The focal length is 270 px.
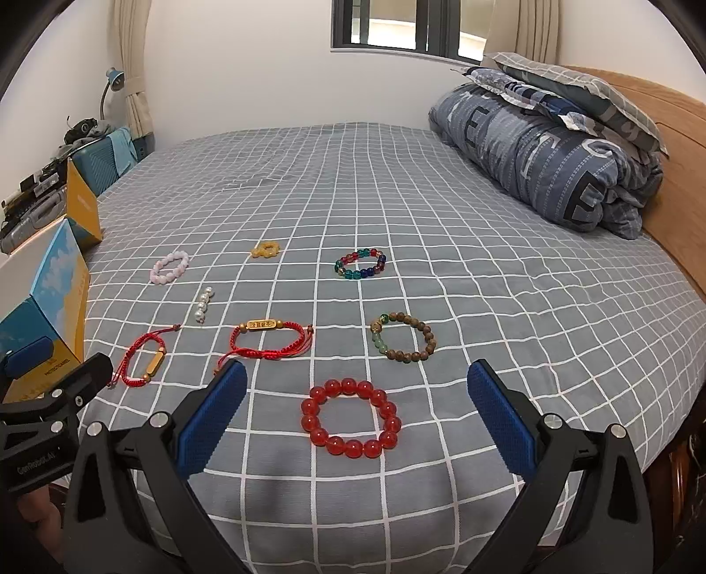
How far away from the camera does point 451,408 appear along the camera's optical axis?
0.656 ft

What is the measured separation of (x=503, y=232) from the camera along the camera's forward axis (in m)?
0.44

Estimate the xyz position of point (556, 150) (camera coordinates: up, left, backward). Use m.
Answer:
(0.311, -0.441, -0.437)

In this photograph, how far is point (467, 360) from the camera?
0.24m

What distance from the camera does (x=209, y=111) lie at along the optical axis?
94.4 cm

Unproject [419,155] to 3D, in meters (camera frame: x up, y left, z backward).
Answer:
(0.467, -0.206, -0.863)

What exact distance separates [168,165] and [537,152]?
124.9 cm

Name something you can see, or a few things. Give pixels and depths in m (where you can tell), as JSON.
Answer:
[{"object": "headboard", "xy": [680, 146]}, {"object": "pearls", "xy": [203, 306], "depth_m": 0.264}, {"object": "brown bracelet", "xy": [408, 343]}, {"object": "red bracelet", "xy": [351, 417]}]

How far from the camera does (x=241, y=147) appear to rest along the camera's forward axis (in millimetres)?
896

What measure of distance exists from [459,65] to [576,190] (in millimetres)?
925

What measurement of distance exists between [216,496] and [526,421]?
0.631 feet

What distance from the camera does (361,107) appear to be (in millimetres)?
1021

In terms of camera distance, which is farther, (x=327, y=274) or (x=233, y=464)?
(x=327, y=274)

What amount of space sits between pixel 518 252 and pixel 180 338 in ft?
1.56

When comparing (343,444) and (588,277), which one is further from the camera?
(588,277)

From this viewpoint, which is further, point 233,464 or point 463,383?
point 463,383

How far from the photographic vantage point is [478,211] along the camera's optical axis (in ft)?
1.72

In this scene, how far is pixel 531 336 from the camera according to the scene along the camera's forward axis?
10.16 inches
